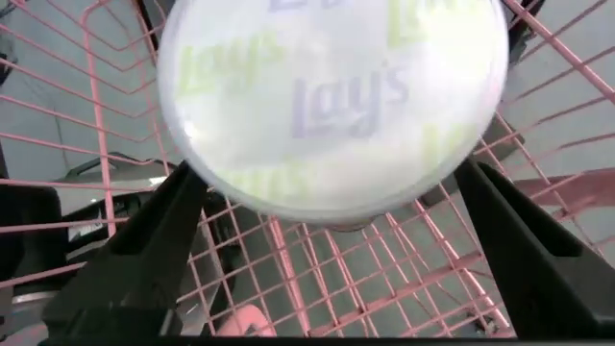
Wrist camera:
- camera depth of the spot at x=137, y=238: 84 millimetres
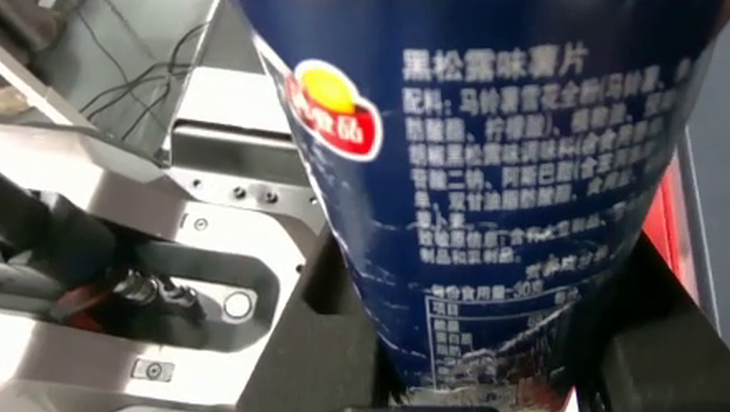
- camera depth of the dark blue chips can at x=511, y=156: 52 millimetres
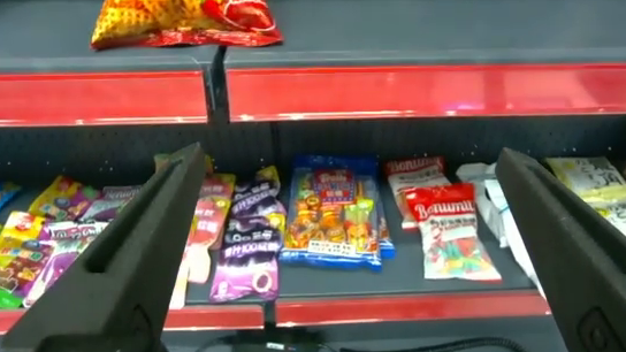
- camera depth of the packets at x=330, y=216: 619 millimetres
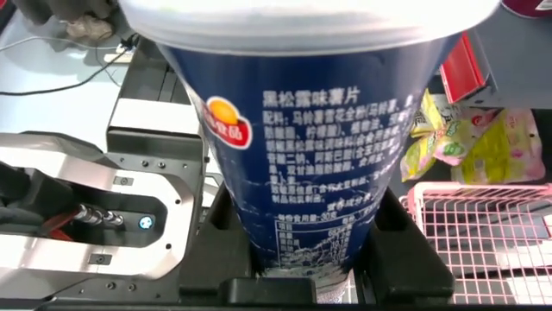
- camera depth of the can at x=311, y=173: 56 millimetres
